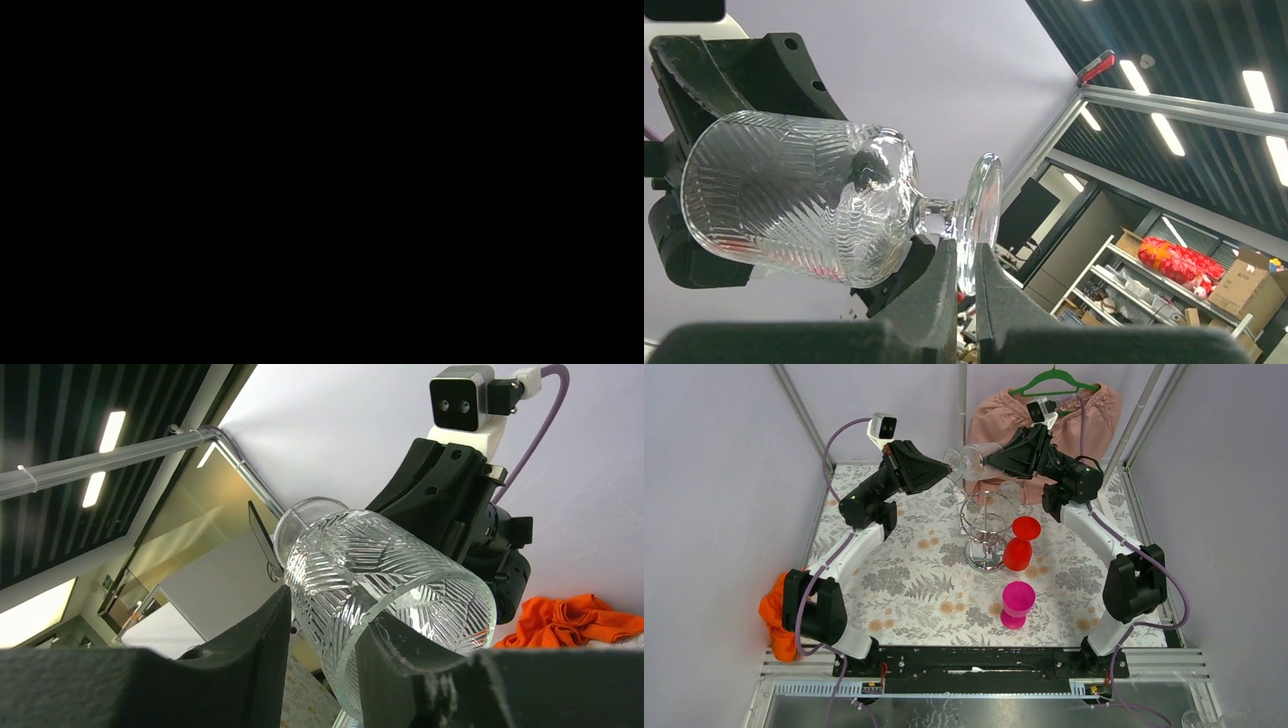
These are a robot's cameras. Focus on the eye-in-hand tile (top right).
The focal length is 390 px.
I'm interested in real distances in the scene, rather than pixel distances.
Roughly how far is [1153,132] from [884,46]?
12.038 feet

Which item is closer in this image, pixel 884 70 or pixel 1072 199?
pixel 884 70

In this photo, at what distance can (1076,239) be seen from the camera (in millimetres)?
5043

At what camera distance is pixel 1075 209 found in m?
5.303

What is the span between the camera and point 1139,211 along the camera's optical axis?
187.59 inches

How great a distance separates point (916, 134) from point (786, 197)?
694 mm

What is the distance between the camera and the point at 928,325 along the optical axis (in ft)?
0.237

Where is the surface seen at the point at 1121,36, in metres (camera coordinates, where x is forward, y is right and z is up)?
(2.831, 1.122, 1.044)

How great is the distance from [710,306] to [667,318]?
6.9 centimetres

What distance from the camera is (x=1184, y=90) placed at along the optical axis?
282.0 centimetres

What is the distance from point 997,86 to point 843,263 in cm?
78.4

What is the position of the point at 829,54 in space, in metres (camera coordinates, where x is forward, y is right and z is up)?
(0.705, -0.242, 0.225)

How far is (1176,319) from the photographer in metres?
3.564

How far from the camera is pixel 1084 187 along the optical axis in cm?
539.6

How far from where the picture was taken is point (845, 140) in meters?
0.153

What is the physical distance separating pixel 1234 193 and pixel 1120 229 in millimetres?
1374

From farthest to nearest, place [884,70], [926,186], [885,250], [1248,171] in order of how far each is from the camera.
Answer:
[1248,171] > [926,186] > [884,70] > [885,250]

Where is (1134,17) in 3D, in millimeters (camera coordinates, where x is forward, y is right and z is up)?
(2588, 1110, 1087)

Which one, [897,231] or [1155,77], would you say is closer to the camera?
[897,231]

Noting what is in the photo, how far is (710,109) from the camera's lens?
0.192 m

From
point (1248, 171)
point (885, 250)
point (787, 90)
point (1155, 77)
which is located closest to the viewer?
point (885, 250)

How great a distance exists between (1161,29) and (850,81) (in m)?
2.425

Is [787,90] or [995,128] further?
[995,128]
